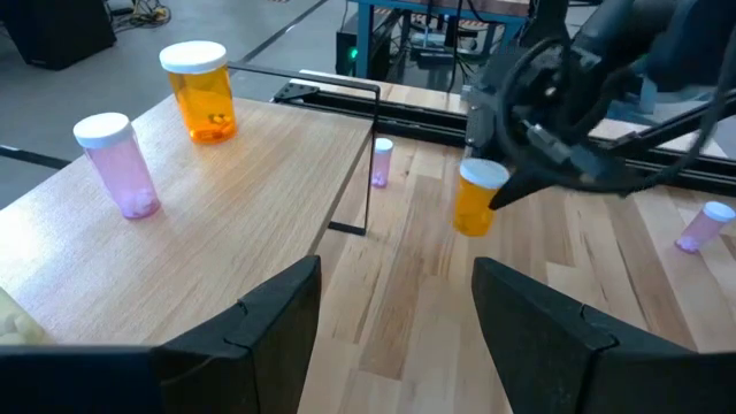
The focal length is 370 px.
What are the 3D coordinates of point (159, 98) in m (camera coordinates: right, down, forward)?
(-1.336, -0.710, 2.333)

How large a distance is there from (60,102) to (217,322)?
292.1 centimetres

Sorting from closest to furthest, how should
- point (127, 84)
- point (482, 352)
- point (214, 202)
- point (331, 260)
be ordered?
point (214, 202) → point (482, 352) → point (331, 260) → point (127, 84)

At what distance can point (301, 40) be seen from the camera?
10.416ft

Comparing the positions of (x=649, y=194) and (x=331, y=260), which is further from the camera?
(x=649, y=194)

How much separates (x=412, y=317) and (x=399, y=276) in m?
0.049

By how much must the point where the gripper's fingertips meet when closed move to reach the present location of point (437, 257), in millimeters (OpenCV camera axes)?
(64, 32, 304)

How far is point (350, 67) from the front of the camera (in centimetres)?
206.2

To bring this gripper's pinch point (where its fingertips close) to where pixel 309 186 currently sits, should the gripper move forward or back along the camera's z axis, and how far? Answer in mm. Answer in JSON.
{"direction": "forward", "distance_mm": 154}

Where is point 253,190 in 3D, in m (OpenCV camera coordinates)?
(-0.081, -0.014, 0.258)

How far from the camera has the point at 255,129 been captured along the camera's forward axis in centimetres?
31.4

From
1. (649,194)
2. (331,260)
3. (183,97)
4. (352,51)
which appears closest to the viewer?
(183,97)

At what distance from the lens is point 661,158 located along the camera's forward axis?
55.2 centimetres

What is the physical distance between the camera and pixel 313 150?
0.975ft

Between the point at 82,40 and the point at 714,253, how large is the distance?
360.9 cm

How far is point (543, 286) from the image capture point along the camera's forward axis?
0.085m

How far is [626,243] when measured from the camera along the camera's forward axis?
445 mm

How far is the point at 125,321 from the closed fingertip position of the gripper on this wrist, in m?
0.153

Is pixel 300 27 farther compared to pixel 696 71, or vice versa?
pixel 300 27

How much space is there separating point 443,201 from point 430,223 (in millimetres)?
46

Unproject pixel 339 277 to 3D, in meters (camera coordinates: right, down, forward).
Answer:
(-0.032, 0.069, 0.386)

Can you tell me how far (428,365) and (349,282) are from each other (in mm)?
112

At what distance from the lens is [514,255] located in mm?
422

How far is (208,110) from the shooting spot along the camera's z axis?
28.1 cm

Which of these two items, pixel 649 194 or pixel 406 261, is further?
pixel 649 194

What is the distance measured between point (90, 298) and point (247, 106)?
0.212 meters

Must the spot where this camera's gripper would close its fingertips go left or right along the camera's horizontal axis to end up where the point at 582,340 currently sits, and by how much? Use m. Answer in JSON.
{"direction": "right", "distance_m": 0.025}
